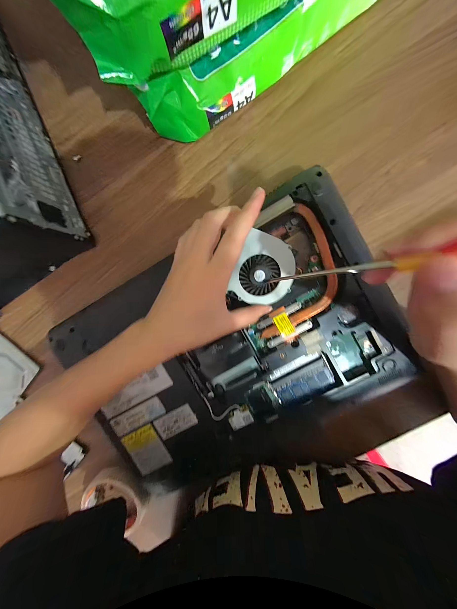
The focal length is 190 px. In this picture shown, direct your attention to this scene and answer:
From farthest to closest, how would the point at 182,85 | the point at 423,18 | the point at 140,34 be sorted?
the point at 423,18
the point at 182,85
the point at 140,34

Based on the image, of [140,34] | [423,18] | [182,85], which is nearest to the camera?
[140,34]

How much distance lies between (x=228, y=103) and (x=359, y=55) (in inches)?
6.26

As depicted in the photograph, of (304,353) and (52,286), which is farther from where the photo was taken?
(52,286)

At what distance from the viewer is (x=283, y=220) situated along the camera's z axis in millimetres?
223

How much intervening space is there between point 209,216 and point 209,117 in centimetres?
14.6

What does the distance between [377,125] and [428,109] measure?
56 millimetres

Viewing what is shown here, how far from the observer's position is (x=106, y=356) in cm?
17.4

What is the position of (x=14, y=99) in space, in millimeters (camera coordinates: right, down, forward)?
(-229, -220, 208)

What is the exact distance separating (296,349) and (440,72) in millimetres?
342

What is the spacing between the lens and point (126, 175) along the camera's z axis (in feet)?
0.809

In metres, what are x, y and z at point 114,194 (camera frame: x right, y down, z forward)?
(-0.145, -0.140, 0.248)

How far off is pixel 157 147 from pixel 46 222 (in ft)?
0.502

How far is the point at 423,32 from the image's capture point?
0.211 metres

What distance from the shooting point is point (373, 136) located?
0.226 m

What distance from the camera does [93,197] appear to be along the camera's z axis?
0.812ft

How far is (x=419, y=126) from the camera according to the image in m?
0.222

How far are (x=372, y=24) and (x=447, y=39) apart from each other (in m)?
0.082

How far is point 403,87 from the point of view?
0.219 meters

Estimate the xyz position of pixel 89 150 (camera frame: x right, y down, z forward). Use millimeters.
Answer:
(-174, -192, 243)

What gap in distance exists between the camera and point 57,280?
260mm

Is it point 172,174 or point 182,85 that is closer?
point 182,85
